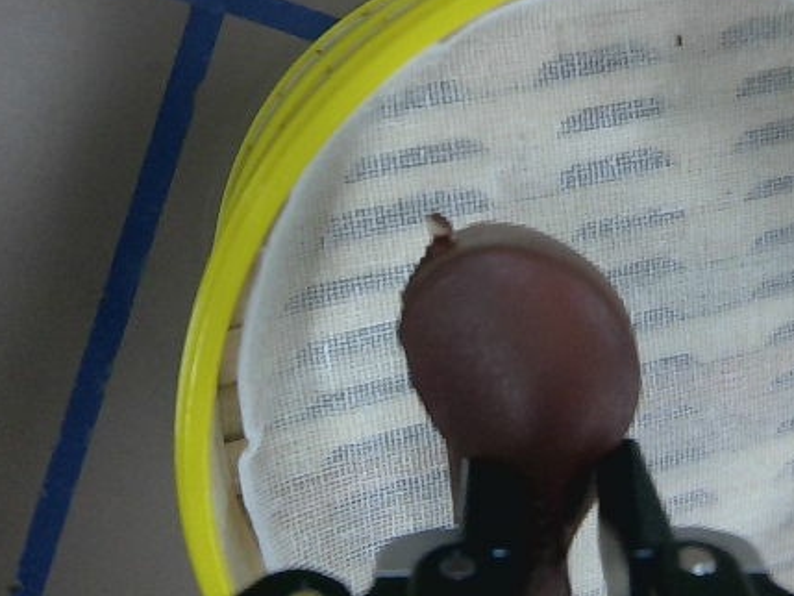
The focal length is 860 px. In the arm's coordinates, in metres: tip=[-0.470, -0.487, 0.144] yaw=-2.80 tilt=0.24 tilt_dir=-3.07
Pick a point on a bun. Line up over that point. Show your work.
Bun: pixel (519, 360)
Going straight down, the gripper lands at: (552, 493)
Error right in the picture ~ -0.010 m
Error up in the picture ~ 0.032 m
Picture right, in the arm's axes = (cos(yaw), sin(yaw)) = (cos(-2.80), sin(-2.80)) = (-0.942, -0.335)
Picture up, in the arm's axes = (-sin(yaw), cos(yaw)) = (0.335, -0.942)
Move = error right * picture right + error up * picture up = -0.010 * (-0.942, -0.335) + 0.032 * (0.335, -0.942) = (0.020, -0.027) m
Target = tip + move = (-0.470, -0.487) + (0.020, -0.027) = (-0.450, -0.514) m
Length of the move = sqrt(0.020**2 + (-0.027)**2) = 0.034 m
Lined up to begin with (within 0.02 m)? 0.034 >= 0.02, so no
